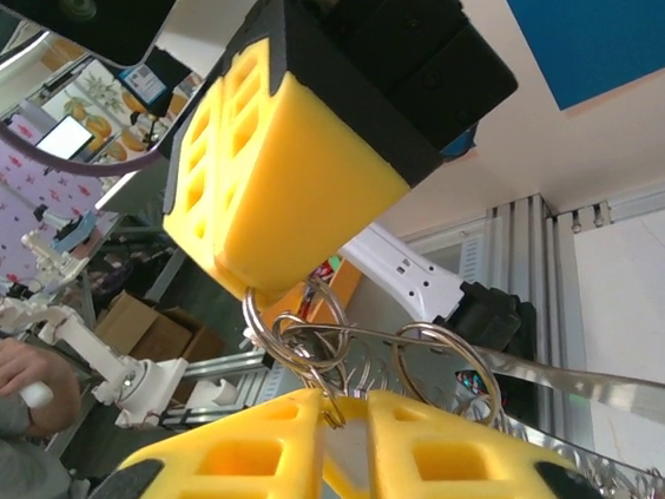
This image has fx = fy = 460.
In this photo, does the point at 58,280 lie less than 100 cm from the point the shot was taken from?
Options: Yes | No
No
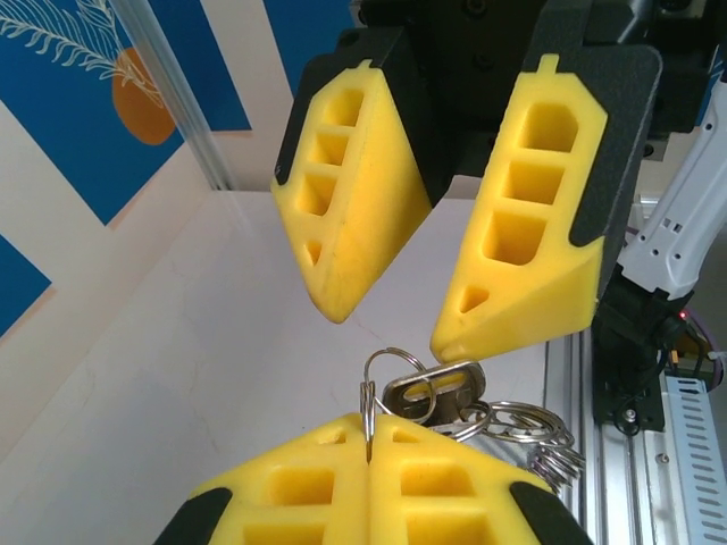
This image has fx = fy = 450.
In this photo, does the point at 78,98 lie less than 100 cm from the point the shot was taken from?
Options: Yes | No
Yes
